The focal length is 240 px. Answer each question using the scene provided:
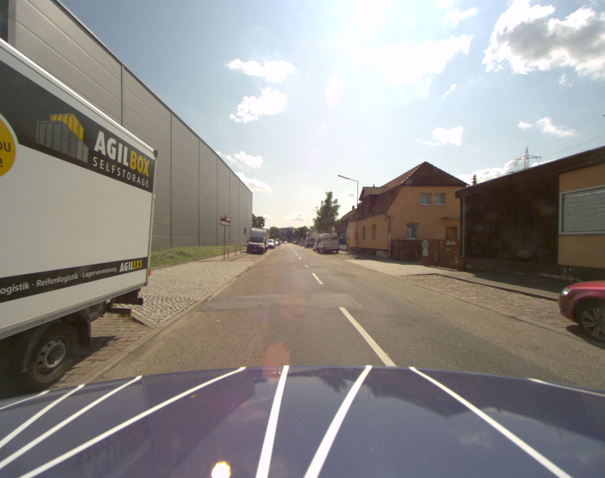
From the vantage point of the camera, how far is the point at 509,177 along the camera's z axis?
10142 mm

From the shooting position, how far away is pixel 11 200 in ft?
6.33

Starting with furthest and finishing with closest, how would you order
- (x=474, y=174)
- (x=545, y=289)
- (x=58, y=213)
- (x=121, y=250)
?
1. (x=474, y=174)
2. (x=545, y=289)
3. (x=121, y=250)
4. (x=58, y=213)

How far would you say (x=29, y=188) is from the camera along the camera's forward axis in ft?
6.82

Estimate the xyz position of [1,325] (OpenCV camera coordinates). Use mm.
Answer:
(-2550, 735, 1896)

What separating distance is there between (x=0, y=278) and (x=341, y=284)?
7.92m

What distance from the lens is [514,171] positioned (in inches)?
390

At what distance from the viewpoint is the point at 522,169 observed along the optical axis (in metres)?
9.60

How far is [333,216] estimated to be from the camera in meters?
57.0

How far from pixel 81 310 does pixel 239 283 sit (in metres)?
7.15

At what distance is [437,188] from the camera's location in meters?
21.5

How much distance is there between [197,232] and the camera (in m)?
22.1

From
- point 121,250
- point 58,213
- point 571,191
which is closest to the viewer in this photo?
point 58,213

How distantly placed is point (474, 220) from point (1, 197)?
14704 mm

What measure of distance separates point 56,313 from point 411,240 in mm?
20890

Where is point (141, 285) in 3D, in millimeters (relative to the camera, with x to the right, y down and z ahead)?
(-2790, 802, 4036)

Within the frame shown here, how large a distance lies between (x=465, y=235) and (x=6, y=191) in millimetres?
14972

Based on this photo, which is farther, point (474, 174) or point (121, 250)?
point (474, 174)

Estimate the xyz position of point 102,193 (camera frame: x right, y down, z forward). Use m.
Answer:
(-2.57, -0.58, 2.99)

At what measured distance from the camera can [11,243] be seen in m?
1.94

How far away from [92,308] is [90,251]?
28.9 inches

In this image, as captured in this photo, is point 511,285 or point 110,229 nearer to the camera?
point 110,229

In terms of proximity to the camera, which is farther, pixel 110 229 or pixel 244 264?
pixel 244 264
